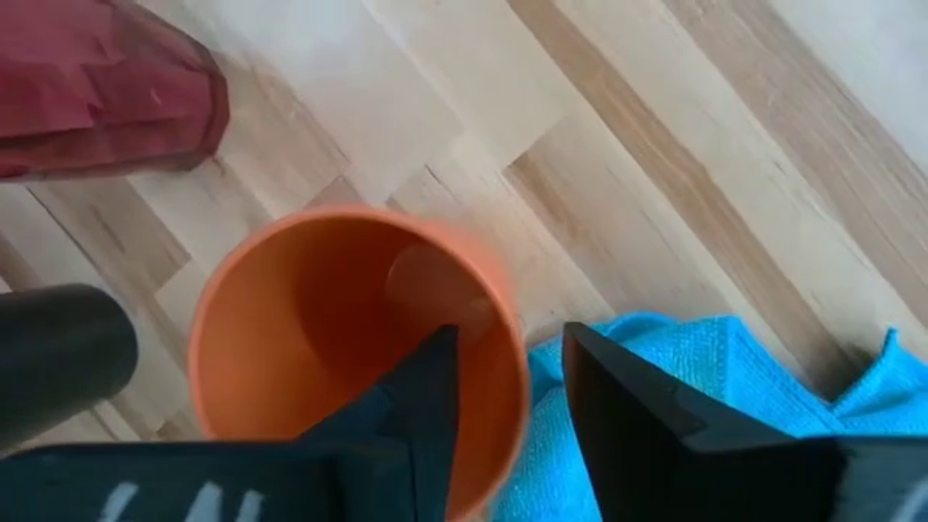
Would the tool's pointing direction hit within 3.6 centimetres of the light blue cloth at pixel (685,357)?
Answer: No
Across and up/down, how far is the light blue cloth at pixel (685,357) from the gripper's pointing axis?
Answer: Right 6.8 centimetres, down 3.8 centimetres
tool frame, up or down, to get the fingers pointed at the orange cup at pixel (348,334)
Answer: Down
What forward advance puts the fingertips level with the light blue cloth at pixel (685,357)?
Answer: 5.4 centimetres
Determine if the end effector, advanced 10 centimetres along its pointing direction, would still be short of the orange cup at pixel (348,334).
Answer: No
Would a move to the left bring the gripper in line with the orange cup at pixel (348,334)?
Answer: Yes
